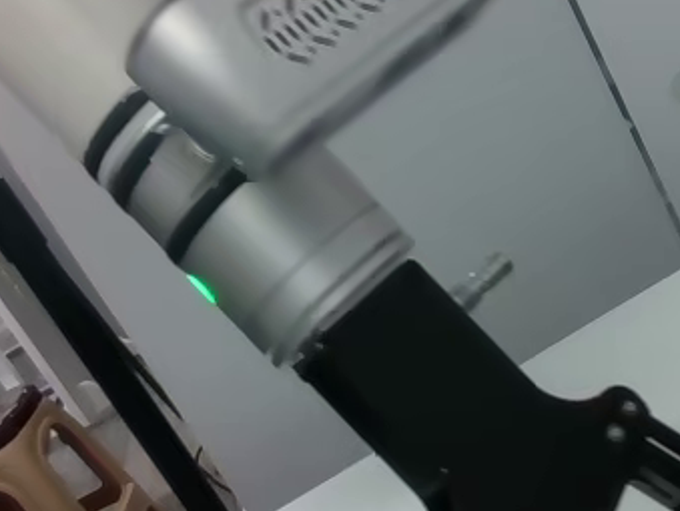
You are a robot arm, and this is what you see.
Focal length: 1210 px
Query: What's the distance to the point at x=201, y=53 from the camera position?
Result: 13.5 inches
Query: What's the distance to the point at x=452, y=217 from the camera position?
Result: 34.6 inches
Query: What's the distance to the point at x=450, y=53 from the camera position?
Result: 33.5 inches
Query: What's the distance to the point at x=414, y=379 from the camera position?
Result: 15.0 inches
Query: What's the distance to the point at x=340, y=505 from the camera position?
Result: 29.4 inches
